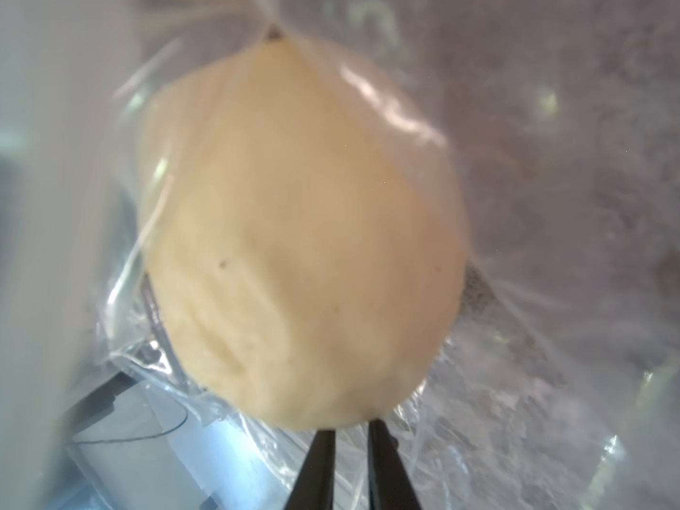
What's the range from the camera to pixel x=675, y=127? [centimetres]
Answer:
Close to 5.9 cm.
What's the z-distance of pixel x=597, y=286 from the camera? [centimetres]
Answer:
Approximately 7.7 cm.
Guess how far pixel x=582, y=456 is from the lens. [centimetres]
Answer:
About 9.7 cm from the camera.
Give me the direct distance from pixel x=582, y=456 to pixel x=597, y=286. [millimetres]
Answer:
approx 56 mm
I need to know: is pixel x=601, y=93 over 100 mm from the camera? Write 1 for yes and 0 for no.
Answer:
0
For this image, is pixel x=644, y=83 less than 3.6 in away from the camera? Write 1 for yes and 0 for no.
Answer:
1
